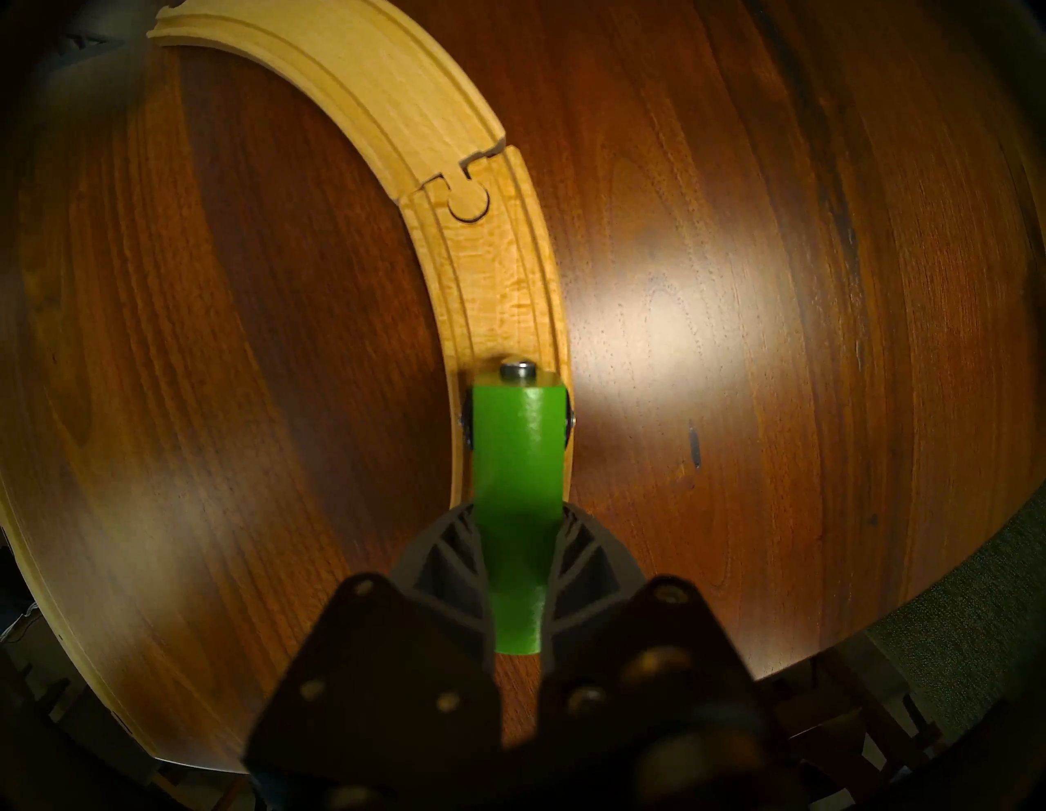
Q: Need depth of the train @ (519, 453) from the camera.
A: about 9.6 cm
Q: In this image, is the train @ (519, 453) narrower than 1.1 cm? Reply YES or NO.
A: NO
